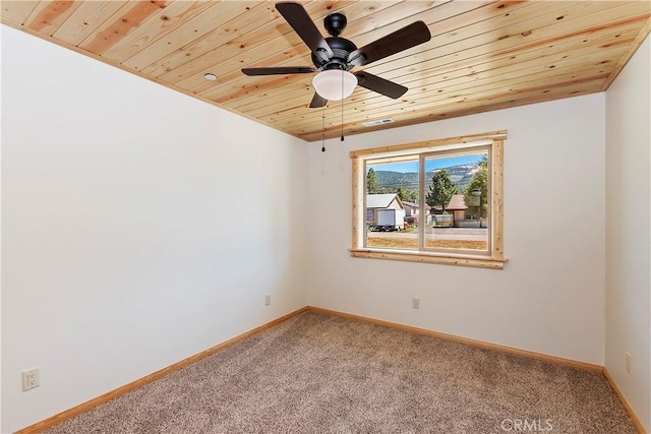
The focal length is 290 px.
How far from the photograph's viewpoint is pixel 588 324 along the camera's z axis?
2.52 m

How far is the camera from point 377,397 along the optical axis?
2113 mm

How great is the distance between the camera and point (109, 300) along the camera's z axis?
2.09 m

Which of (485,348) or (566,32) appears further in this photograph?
(485,348)

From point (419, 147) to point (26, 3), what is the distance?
320cm

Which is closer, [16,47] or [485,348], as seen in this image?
[16,47]

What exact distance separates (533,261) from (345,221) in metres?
2.05

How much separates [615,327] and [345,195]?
277 centimetres

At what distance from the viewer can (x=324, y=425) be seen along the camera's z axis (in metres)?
1.84

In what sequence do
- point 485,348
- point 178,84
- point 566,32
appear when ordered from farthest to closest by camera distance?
point 485,348 → point 178,84 → point 566,32

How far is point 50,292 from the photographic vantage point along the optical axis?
1.82 meters

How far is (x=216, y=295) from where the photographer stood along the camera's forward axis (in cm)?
286

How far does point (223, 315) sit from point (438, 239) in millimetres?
2488

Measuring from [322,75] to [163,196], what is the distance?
171cm

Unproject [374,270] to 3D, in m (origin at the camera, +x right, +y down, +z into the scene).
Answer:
(0.61, 0.67, 3.61)

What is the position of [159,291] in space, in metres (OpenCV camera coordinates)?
(-1.37, 0.61, 2.39)

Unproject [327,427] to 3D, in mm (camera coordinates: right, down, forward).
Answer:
(10, 1315, 1819)

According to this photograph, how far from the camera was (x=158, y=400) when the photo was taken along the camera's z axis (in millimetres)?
2057

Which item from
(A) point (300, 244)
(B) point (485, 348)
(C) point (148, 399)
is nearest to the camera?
(C) point (148, 399)

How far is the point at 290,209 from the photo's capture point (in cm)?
383

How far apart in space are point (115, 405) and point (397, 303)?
2.72 m

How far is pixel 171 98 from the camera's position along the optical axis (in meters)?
2.48
